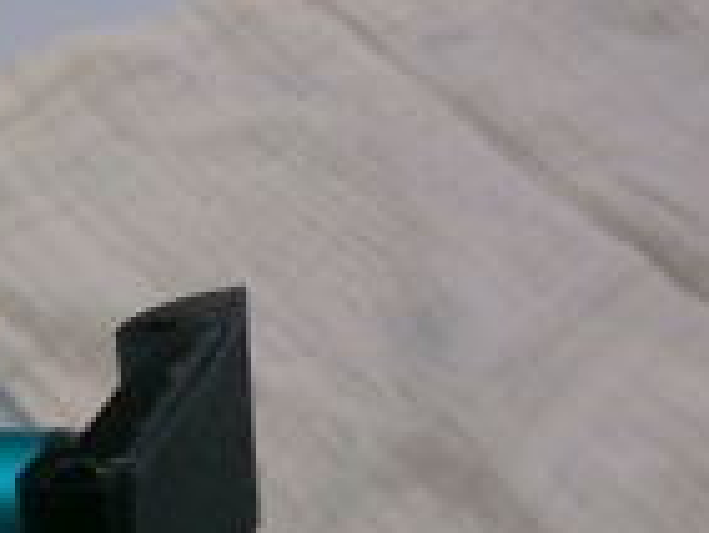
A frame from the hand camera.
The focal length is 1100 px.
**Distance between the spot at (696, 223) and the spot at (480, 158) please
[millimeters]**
about 58 millimeters

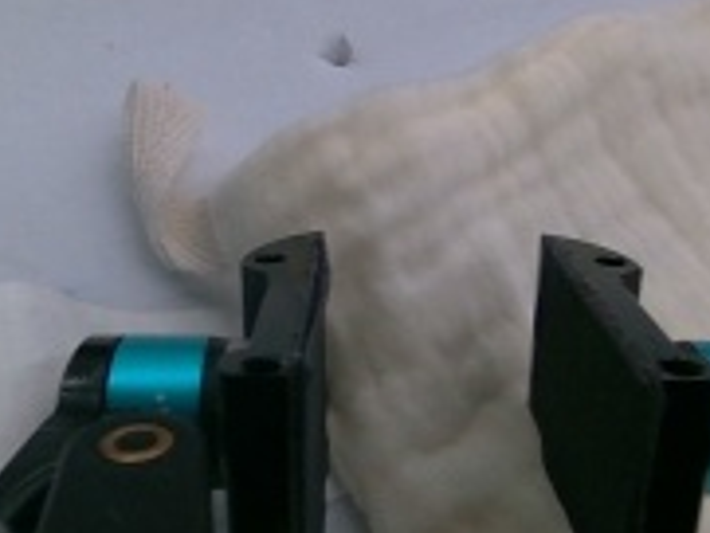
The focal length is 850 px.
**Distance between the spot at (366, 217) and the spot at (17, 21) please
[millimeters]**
about 65 millimeters

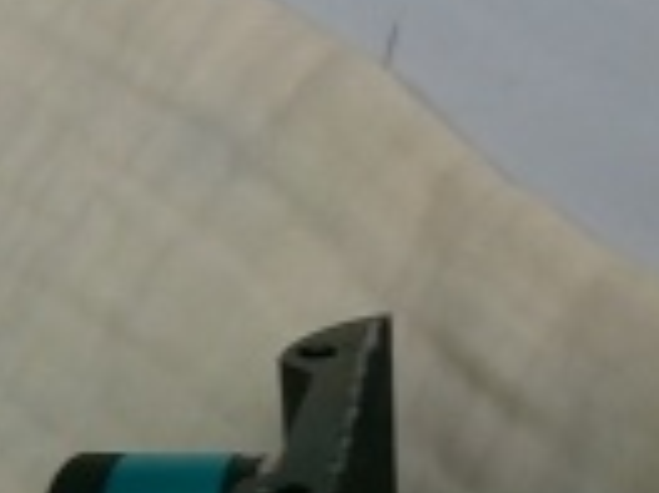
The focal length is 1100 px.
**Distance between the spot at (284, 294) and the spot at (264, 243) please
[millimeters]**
about 7 millimeters

